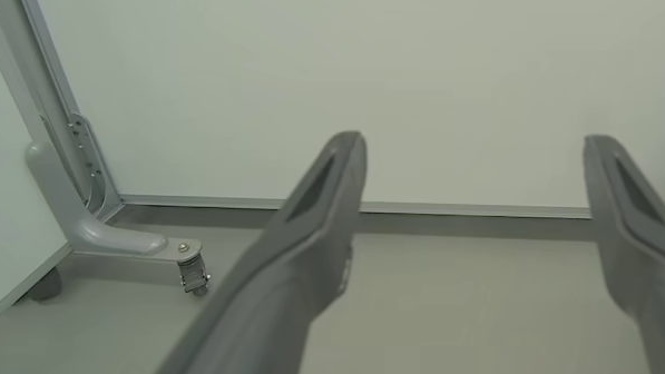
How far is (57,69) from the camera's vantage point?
0.943 m

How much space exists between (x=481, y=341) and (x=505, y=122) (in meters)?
0.294

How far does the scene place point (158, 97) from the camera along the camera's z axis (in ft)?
3.022

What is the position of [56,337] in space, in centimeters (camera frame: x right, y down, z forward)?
(-38.9, 21.2, 92.1)

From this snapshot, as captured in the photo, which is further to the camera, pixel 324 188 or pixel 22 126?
pixel 22 126

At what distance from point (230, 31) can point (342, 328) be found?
449 mm

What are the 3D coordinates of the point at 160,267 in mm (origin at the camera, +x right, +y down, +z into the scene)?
(-257, 120, 946)

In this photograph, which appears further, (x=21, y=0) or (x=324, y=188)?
(x=21, y=0)

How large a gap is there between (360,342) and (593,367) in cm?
30.0

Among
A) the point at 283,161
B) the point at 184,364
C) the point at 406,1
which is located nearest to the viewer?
the point at 184,364

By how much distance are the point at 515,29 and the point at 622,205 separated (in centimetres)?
64.8

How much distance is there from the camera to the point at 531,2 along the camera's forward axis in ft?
2.097

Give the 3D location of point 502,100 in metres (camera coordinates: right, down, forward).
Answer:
(0.235, -0.117, 0.728)

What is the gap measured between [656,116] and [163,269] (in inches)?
30.38

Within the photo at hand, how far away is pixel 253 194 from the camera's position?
972 millimetres

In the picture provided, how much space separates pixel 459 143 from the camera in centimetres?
78.7

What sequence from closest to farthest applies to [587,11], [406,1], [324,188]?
[324,188]
[587,11]
[406,1]

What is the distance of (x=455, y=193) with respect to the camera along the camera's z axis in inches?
32.96

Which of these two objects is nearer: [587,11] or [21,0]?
[587,11]

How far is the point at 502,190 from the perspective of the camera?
807 millimetres

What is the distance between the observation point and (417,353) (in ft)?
2.417

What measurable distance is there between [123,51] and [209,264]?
362mm

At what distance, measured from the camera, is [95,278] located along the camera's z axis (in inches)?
40.14
